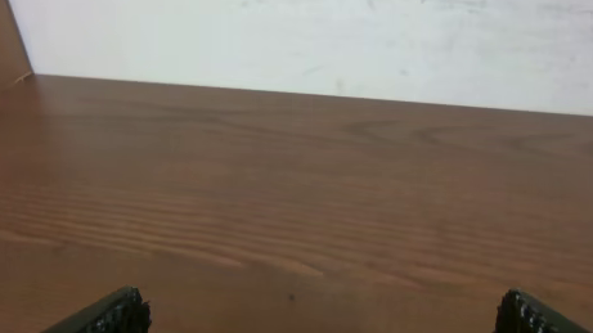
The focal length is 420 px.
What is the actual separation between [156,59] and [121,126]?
0.153m

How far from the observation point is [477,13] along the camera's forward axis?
0.519 meters

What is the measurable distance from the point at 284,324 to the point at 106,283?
13.8 centimetres

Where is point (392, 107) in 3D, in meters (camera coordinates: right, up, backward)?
(0.136, 0.083, -0.578)

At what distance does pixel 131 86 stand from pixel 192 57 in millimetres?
103

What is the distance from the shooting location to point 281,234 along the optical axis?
35.9cm

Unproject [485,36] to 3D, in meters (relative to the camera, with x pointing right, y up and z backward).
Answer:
(0.249, 0.171, -0.531)

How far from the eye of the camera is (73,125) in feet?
1.749

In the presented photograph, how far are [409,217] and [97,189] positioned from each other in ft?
0.983

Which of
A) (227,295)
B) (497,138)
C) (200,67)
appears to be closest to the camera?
(227,295)

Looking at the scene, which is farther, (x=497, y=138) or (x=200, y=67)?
(x=200, y=67)

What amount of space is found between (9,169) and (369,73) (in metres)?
0.443

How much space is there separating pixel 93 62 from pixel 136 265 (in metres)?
0.442

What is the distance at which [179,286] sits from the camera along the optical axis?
1.026 feet

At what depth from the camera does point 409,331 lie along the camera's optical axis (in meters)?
0.275

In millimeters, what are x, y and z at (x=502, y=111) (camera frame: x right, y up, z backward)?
(292, 78, -571)

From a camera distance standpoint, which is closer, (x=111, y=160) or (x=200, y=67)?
(x=111, y=160)

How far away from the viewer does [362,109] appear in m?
0.570

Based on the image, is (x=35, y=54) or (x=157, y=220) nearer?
(x=157, y=220)

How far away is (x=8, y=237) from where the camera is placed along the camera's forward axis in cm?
36.2

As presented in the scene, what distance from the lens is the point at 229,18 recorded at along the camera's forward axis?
582 mm

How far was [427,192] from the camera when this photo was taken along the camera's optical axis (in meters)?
0.408

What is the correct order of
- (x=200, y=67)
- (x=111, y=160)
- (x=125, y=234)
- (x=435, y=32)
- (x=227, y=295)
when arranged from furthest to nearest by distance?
1. (x=200, y=67)
2. (x=435, y=32)
3. (x=111, y=160)
4. (x=125, y=234)
5. (x=227, y=295)
